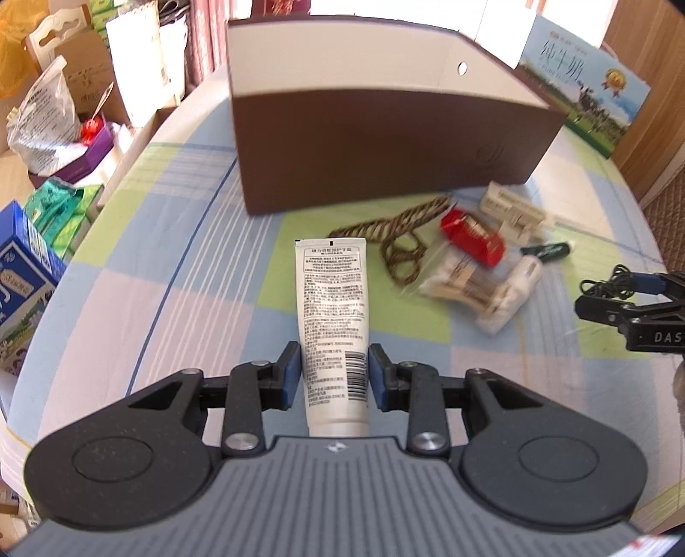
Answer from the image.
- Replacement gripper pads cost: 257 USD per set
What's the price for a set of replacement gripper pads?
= A set of replacement gripper pads costs 257 USD.
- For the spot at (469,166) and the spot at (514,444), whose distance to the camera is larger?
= spot at (469,166)
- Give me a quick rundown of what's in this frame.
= A dark gripper is holding a white tube with printed text and a barcode over a table with a pastel plaid cover. Behind it are a large box with brown sides and a pale interior, a twisted brown item and some small packets. Part of another gripper shows at the right edge, and there are assorted boxes and bags at the left.
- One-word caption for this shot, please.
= Gripping
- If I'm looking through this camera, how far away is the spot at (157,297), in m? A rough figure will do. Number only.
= 0.21
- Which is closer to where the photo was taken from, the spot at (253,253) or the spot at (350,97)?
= spot at (350,97)
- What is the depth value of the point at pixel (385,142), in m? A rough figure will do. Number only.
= 0.23
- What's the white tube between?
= The two gripper fingers
